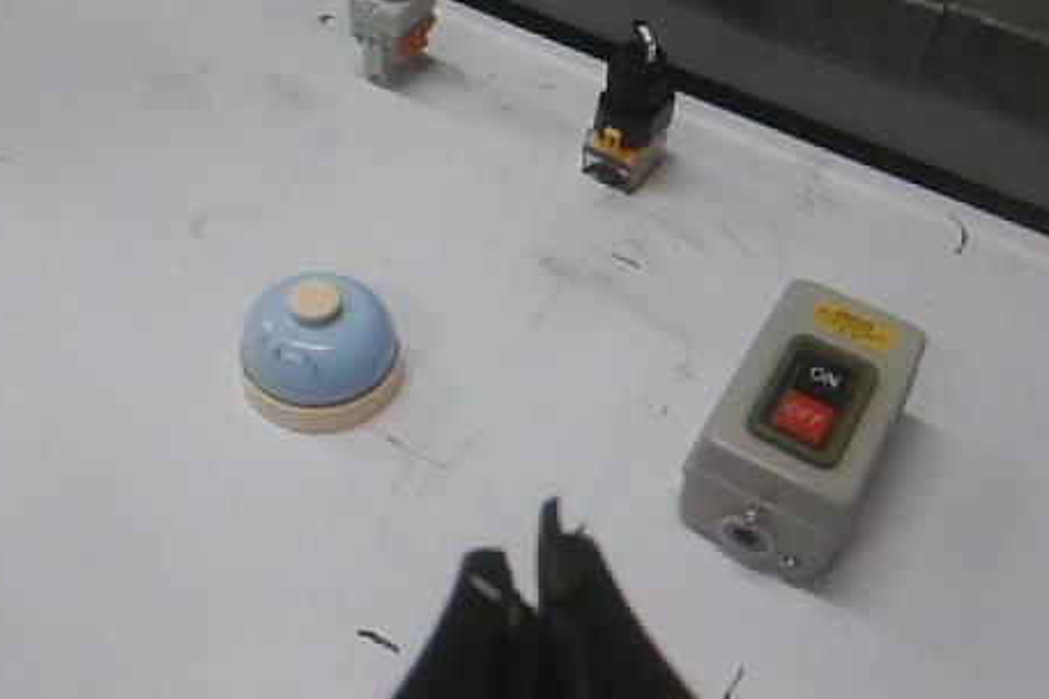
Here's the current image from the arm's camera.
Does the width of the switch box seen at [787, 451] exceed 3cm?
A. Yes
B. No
A. Yes
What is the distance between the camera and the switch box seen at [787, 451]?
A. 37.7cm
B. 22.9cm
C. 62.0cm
A. 37.7cm
